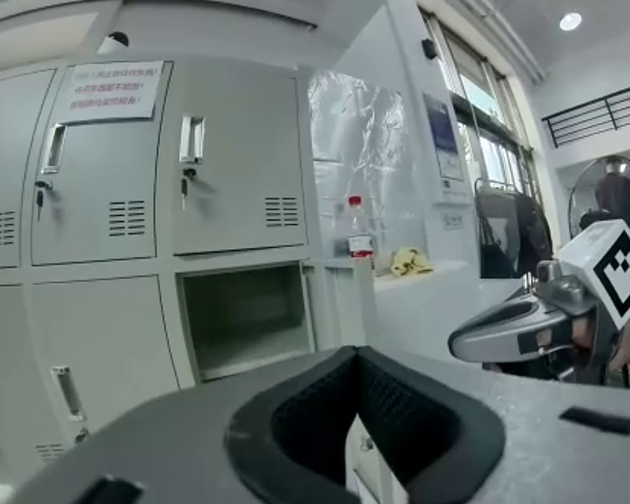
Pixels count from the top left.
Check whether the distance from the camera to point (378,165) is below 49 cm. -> no
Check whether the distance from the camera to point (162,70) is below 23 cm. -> no
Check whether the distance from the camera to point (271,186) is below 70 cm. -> yes
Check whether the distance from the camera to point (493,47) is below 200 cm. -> no
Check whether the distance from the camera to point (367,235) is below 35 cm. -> no
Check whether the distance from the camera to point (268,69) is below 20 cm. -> no
